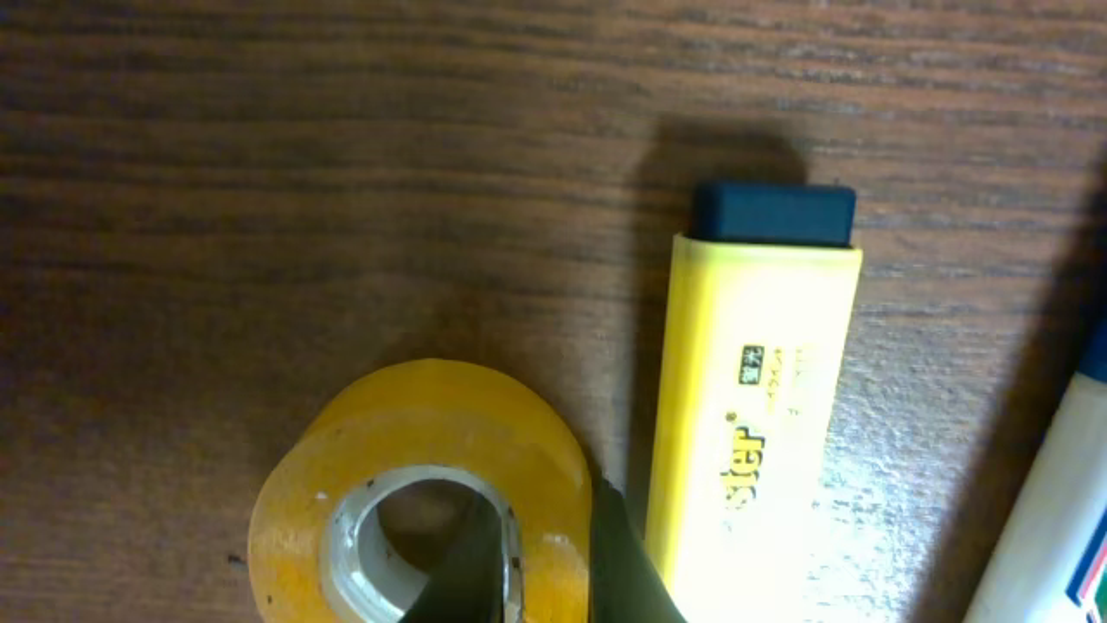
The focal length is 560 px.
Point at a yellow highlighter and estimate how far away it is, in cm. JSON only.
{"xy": [767, 262], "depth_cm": 7.6}
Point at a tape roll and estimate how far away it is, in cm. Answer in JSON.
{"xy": [436, 421], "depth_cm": 8.3}
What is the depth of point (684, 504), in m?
0.09
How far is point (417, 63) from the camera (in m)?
0.08
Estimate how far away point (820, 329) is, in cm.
8.0
